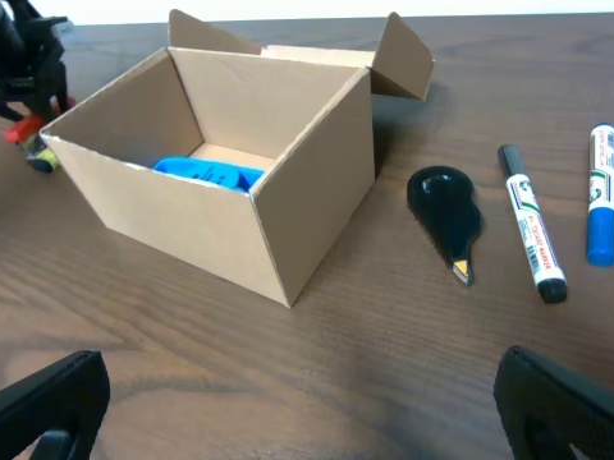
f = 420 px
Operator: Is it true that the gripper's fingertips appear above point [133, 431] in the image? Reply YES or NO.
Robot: YES.
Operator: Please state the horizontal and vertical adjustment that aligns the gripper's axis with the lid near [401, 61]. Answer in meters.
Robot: 0.073 right, then 0.057 up
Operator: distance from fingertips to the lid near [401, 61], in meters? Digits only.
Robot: 0.266
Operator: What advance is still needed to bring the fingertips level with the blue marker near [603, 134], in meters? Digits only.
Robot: 0.238
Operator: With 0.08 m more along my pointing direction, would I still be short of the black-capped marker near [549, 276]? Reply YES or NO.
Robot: YES.
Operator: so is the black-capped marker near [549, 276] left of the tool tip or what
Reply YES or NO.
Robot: NO.
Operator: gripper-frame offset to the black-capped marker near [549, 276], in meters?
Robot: 0.143 right, then 0.052 down, then 0.132 forward
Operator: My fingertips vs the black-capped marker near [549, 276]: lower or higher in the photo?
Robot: Lower.
